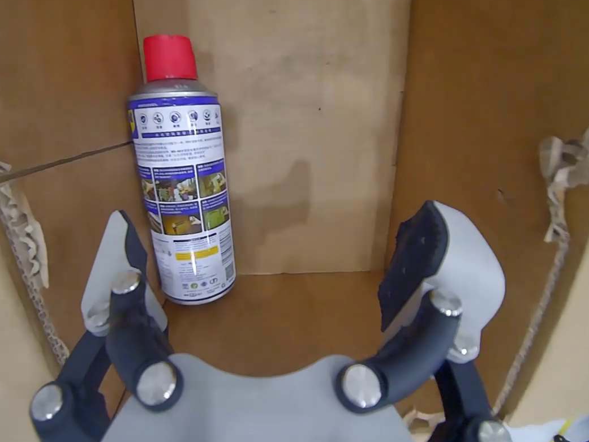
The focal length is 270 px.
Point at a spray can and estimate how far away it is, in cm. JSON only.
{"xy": [176, 124], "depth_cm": 17.0}
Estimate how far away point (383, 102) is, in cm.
23.1
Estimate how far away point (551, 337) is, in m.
0.119
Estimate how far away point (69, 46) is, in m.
0.128
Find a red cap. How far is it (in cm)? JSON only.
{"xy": [168, 56], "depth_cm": 17.3}
